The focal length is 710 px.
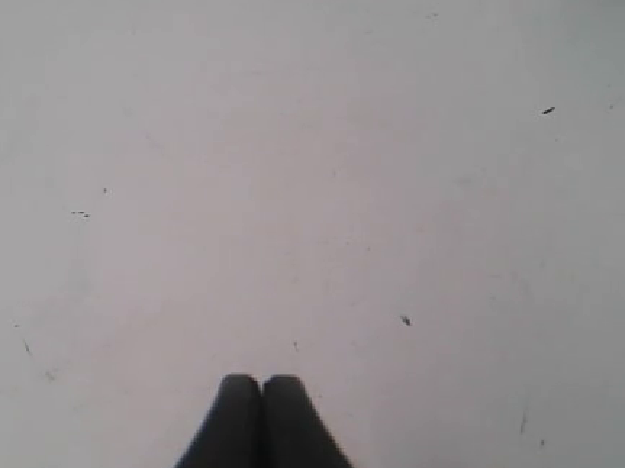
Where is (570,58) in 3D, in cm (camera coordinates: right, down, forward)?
(12.4, -8.5, 36.0)

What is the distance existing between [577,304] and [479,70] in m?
0.142

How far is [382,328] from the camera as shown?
0.264m

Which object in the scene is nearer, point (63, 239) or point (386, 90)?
point (63, 239)

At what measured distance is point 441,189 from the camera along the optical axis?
0.310 meters

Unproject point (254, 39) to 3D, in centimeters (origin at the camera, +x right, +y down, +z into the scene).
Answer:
(-3.1, -10.5, 38.5)

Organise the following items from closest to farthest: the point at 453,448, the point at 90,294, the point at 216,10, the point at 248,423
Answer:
the point at 248,423
the point at 453,448
the point at 90,294
the point at 216,10

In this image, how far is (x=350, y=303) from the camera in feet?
0.893

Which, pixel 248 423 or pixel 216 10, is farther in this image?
pixel 216 10

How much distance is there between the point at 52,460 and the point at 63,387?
0.028 metres

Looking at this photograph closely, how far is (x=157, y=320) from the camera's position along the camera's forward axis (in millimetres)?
272

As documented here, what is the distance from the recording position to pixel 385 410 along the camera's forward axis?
0.789 ft

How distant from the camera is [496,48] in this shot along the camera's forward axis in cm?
37.0

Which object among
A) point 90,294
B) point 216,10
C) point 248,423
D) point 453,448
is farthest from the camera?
point 216,10

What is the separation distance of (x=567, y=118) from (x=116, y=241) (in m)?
0.207

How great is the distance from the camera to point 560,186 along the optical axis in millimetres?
306

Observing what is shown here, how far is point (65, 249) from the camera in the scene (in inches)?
11.70

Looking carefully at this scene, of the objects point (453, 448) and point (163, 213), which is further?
point (163, 213)

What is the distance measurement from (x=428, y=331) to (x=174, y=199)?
12.6cm

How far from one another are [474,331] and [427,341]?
17mm

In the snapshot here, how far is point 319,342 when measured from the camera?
261mm

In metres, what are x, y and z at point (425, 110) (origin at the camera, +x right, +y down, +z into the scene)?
(0.053, -0.058, 0.343)

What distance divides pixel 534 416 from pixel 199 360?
115mm
